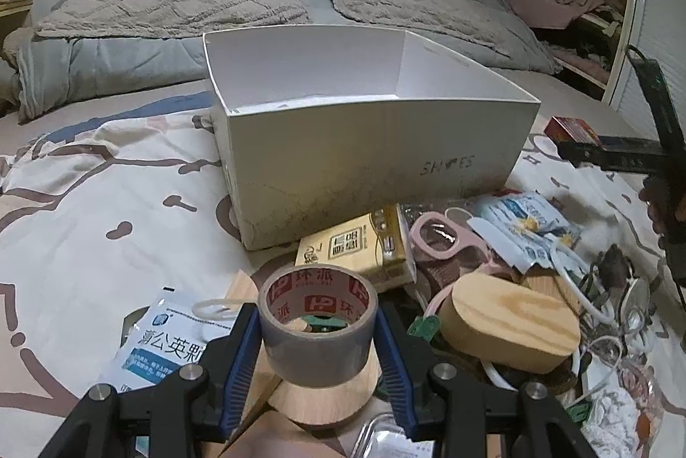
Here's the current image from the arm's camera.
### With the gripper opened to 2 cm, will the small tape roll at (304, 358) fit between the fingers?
No.

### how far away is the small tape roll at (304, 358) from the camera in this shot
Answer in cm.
10.3

